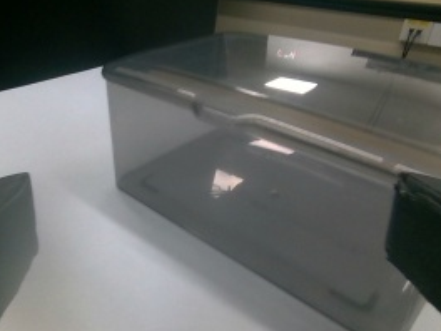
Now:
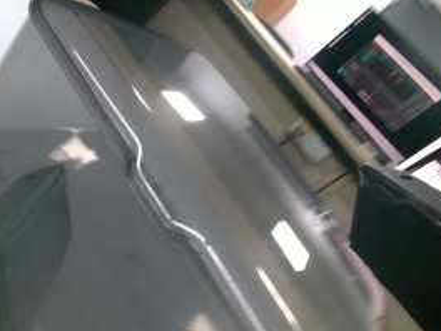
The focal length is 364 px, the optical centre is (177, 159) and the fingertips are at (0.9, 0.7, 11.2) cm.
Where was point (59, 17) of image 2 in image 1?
[124, 65]
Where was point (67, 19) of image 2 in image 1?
[132, 63]
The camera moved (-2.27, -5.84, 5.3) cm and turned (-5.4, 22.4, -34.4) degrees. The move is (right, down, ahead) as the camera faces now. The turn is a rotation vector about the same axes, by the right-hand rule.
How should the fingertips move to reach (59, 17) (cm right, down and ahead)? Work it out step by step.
Same point in image 1: (124, 65)
Lens distortion: small
Corrected for the turn = (124, 65) rotated by (5.4, -22.4, 34.4) degrees = (54, -45)
Parallax in y = -45 - 17 = -62 px
Pixels from centre = -45 - 159 = -204 px
Depth = (focal length × move down - pixels from centre × move ahead) / parallax = (364 × (-5.84) - (-204) × 5.3) / (-62) = (-2125.76 - (-1081.2)) / (-62) = -1044.56 / (-62) = 16.8 cm
Right of the camera = (x - centre x) × depth / focal length = (59 - 177) × 16.8 / 364 = -5.4 cm
Down from the camera = (y - centre y) × depth / focal length = (17 - 159) × 16.8 / 364 = -6.6 cm
From the fingertips = (right, down, depth) - fingertips = (-5.4, -6.6, 16.8) - (0.9, 0.7, 11.2) = (-6.3, -7.3, 5.6) cm
Between the fingers? no
